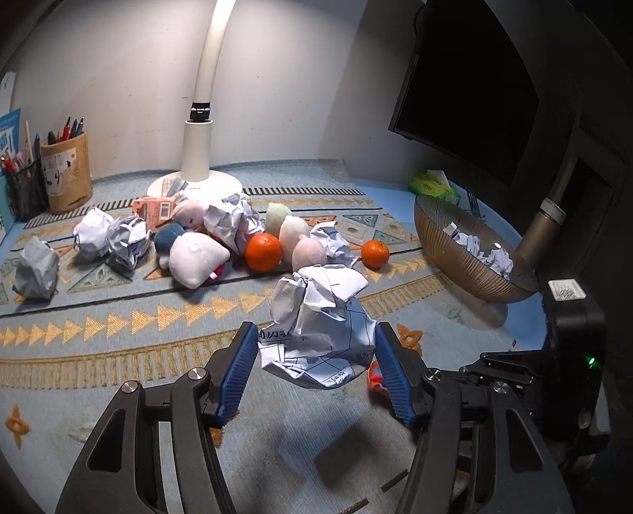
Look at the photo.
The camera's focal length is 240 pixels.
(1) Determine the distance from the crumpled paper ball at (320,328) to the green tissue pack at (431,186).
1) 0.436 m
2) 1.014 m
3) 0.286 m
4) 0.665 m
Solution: 4
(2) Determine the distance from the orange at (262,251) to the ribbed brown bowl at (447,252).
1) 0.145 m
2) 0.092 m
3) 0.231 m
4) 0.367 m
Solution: 3
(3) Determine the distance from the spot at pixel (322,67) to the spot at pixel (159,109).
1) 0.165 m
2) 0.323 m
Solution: 2
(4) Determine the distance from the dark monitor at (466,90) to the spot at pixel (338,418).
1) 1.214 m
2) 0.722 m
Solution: 2
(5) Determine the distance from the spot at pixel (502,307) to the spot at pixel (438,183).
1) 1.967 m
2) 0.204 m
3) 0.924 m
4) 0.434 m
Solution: 4
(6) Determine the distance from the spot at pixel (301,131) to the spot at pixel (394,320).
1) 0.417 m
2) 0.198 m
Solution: 1
